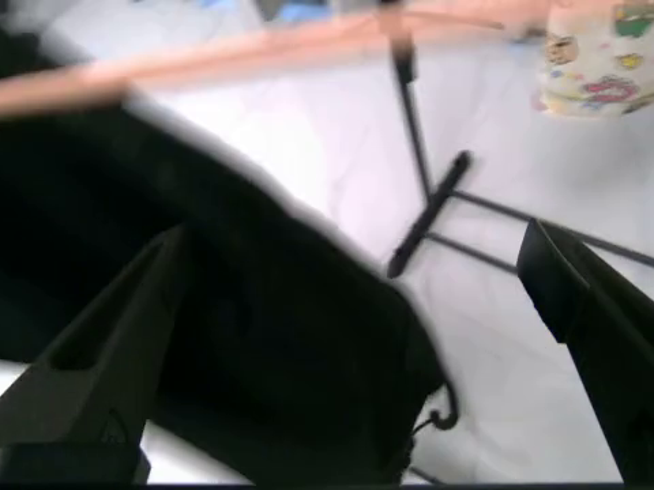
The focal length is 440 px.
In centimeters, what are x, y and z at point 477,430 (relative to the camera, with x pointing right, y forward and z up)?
(31.2, 90.8, -38.5)

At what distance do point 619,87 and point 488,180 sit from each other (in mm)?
701

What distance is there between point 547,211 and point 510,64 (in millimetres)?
531

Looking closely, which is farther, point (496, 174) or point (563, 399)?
point (496, 174)

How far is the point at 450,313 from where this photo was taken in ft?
3.44

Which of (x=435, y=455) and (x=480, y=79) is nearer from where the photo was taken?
(x=435, y=455)

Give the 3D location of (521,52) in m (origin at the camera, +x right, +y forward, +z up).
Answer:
(0.597, 1.346, 0.593)

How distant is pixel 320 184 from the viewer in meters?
1.35

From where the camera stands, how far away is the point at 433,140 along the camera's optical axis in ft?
4.28

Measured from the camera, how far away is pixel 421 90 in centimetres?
140.1

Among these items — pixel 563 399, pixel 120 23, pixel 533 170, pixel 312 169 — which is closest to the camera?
pixel 563 399

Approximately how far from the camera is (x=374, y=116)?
4.635 feet

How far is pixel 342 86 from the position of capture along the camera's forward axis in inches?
59.62

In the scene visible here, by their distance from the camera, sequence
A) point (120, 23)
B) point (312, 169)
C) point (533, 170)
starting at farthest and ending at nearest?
point (120, 23), point (312, 169), point (533, 170)

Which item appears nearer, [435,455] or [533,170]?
[435,455]

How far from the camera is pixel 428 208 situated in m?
1.14

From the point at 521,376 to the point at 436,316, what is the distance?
0.728 ft

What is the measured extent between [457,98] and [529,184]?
1.240 ft

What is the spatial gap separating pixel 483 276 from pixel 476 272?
0.061 feet

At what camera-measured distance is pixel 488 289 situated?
1.05m

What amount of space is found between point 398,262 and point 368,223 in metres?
0.17

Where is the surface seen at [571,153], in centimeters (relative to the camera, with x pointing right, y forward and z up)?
(63.8, 114.4, 24.0)

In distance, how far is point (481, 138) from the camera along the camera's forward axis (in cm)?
125.6
